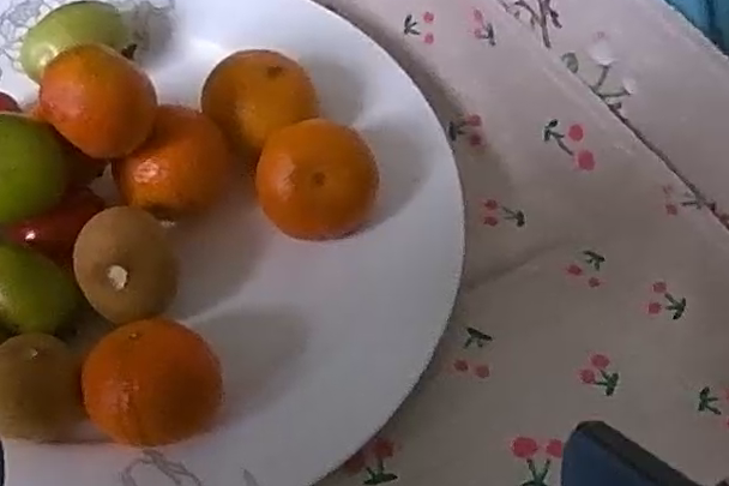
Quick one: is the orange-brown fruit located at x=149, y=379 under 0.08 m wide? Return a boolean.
true

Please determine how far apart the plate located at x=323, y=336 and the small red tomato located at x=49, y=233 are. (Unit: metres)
~0.079 m

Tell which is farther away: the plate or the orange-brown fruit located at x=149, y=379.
the plate

